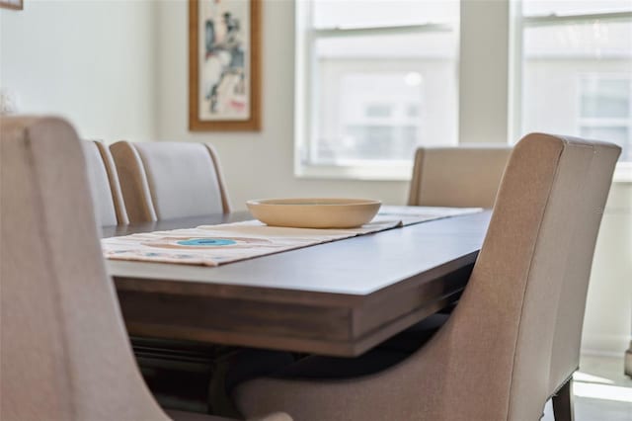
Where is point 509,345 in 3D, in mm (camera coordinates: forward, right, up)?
(1391, 319, -223)

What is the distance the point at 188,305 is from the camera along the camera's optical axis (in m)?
1.10

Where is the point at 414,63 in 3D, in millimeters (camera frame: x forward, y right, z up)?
(4359, 510, 761)

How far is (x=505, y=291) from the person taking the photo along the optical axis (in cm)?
139

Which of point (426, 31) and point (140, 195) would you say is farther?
point (426, 31)

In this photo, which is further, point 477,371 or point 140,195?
point 140,195

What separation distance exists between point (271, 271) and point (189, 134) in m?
3.62

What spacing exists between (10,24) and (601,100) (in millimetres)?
2751

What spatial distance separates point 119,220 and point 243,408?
1057 mm

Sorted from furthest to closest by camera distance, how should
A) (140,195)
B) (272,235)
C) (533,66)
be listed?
(533,66)
(140,195)
(272,235)

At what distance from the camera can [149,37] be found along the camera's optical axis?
4.73 meters

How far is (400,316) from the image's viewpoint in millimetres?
1171

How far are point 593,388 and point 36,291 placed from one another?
9.13 ft

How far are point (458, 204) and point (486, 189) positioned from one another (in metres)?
0.12

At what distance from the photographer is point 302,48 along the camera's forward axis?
452cm

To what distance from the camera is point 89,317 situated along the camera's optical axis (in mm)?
883

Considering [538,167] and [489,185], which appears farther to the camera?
[489,185]

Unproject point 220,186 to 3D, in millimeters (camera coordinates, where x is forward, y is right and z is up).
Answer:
(3047, -346, 88)

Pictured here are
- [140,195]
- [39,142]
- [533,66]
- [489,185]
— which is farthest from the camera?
[533,66]

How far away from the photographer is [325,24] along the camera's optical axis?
4512 millimetres

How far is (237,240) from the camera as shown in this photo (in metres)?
1.63

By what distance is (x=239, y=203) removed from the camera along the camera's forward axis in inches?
181

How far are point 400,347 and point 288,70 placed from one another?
9.43 ft
